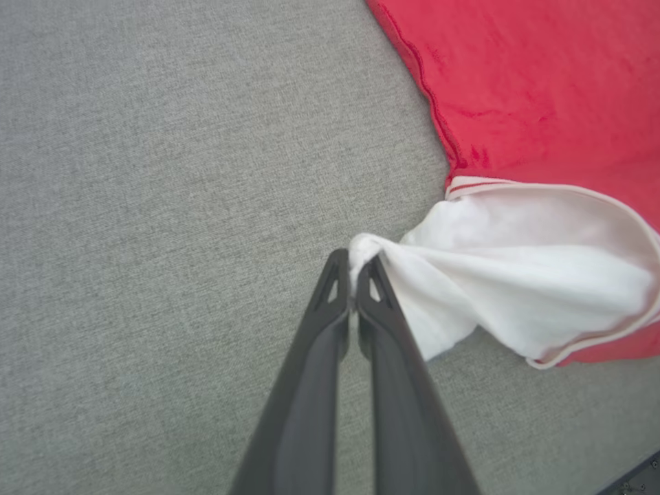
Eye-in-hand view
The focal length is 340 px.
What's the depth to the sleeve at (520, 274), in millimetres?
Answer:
About 109 millimetres.
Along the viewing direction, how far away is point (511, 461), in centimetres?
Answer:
About 15.5 centimetres.
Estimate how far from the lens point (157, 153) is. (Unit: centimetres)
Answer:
About 16.2 centimetres.
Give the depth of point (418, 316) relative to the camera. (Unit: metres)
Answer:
About 0.112 metres.
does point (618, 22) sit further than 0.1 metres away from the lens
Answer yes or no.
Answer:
Yes.
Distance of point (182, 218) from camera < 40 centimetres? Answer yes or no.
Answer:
Yes.
